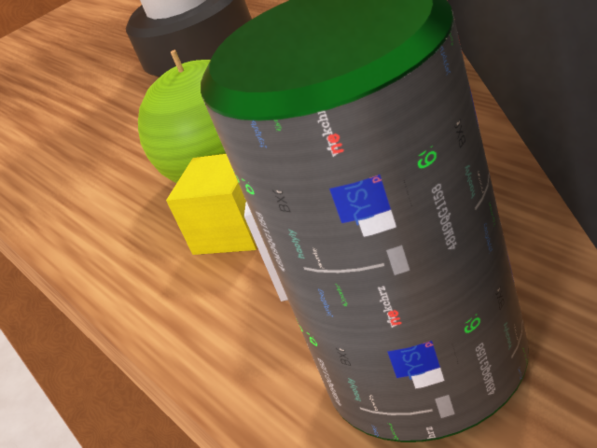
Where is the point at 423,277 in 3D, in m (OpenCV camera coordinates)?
(0.032, 0.014, 0.221)

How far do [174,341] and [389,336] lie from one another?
128 millimetres

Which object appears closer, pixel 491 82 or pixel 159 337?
pixel 159 337

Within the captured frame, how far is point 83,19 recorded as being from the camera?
71.4 centimetres

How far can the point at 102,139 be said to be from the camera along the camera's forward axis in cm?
50.9

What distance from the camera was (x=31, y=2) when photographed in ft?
2.462

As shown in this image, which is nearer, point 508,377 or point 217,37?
point 508,377

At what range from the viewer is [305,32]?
219 millimetres

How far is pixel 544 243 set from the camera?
31.5cm

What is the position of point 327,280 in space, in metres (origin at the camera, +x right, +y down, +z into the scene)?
(0.008, 0.015, 0.224)

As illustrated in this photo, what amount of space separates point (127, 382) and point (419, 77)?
2.592 ft

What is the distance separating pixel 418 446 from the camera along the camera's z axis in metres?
0.259

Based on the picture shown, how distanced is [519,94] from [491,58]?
0.040 metres

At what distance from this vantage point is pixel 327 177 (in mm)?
203

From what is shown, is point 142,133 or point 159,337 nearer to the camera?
point 159,337

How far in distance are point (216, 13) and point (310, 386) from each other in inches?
11.95

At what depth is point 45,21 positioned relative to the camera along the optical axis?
74.4 cm
